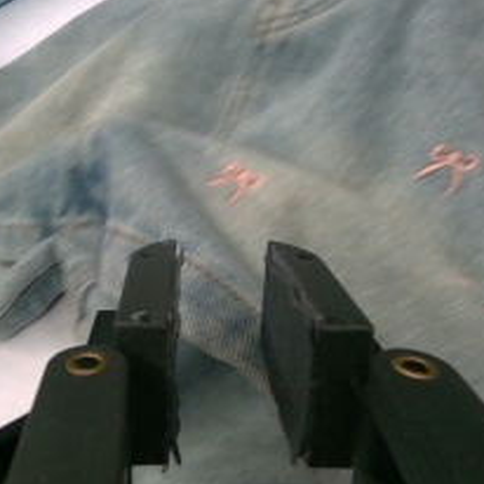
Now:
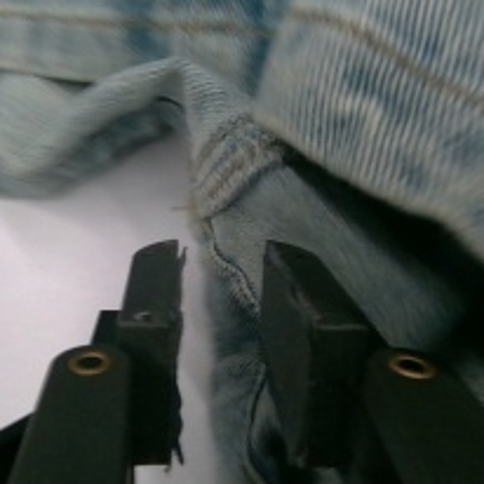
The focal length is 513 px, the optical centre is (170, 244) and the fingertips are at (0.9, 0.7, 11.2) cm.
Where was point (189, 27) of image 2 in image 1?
[71, 225]
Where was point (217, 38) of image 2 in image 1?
[91, 227]
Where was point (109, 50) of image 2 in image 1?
[33, 241]
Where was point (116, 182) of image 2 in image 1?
[50, 321]
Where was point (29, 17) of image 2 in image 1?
out of view
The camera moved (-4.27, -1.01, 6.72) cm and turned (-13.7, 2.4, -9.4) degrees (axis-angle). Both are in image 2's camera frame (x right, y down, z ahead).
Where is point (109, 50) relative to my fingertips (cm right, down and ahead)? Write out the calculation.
Match in image 1: (33, 241)
Lens distortion: small
Without the rotation = (33, 241) rotated by (13.7, -2.4, 9.4) degrees = (17, 90)
Parallax in x = 17 − 109 = -92 px
Pixels from centre = 17 − 170 = -153 px
Depth = (focal length × move right − pixels from centre × move ahead) ÷ parallax = (513 × (-4.27) − (-153) × 6.72) ÷ (-92) = (-2190.51 − (-1028.16)) ÷ (-92) = -1162.35 ÷ (-92) = 12.6 cm
Right of the camera = (x − centre x) × depth ÷ focal length = (109 − 170) × 12.6 ÷ 513 = -1.5 cm
Down from the camera = (y − centre y) × depth ÷ focal length = (50 − 244) × 12.6 ÷ 513 = -4.8 cm
From the fingertips = (right, down, depth) − fingertips = (-1.5, -4.8, 12.6) − (0.9, 0.7, 11.2) = (-2.4, -5.5, 1.4) cm
Between the fingers? no
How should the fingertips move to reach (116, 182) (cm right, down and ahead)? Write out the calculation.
Match in image 1: (50, 321)
Lens distortion: small
Without the rotation = (50, 321) rotated by (13.7, -2.4, 9.4) degrees = (26, 176)
Parallax in x = 26 − 116 = -90 px
Pixels from centre = 26 − 170 = -144 px
Depth = (focal length × move right − pixels from centre × move ahead) ÷ parallax = (513 × (-4.27) − (-144) × 6.72) ÷ (-90) = (-2190.51 − (-967.68)) ÷ (-90) = -1222.83 ÷ (-90) = 13.6 cm
Right of the camera = (x − centre x) × depth ÷ focal length = (116 − 170) × 13.6 ÷ 513 = -1.4 cm
Down from the camera = (y − centre y) × depth ÷ focal length = (182 − 244) × 13.6 ÷ 513 = -1.6 cm
From the fingertips = (right, down, depth) − fingertips = (-1.4, -1.6, 13.6) − (0.9, 0.7, 11.2) = (-2.3, -2.3, 2.4) cm
Between the fingers? no
